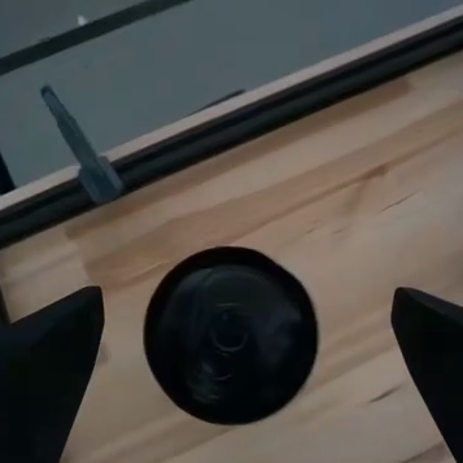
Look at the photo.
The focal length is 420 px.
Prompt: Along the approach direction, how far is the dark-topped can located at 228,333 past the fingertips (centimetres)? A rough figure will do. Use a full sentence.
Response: Along the tool axis, the dark-topped can located at 228,333 sits beyond the tool tip by 1 cm.

